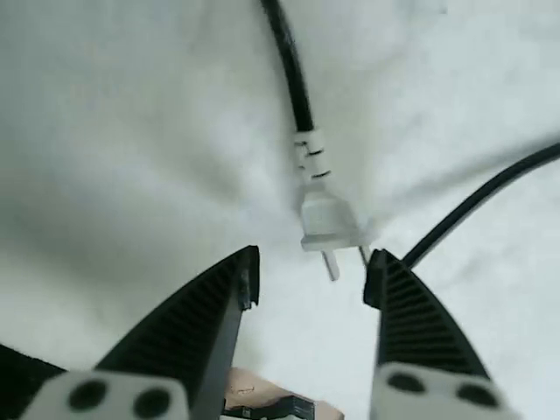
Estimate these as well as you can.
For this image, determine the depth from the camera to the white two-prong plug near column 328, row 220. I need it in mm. 133 mm
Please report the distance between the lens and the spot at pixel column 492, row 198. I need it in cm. 12 cm
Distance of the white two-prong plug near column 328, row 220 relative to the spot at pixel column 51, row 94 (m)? 0.09 m
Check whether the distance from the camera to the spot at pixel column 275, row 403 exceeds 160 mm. Yep
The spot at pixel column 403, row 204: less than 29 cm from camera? Yep
